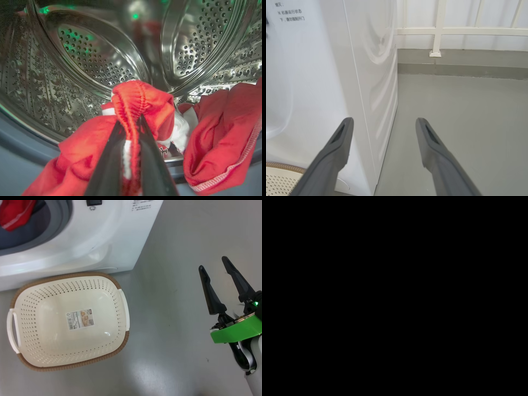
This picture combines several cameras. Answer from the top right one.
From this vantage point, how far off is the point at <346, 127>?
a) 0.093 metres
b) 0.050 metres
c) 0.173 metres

a

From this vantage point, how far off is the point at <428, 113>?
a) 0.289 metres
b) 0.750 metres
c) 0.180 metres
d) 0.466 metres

b

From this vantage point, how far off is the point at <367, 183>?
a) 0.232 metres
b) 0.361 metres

b

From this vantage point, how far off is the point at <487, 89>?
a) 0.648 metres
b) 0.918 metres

b

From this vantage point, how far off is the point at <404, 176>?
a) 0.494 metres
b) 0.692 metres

a

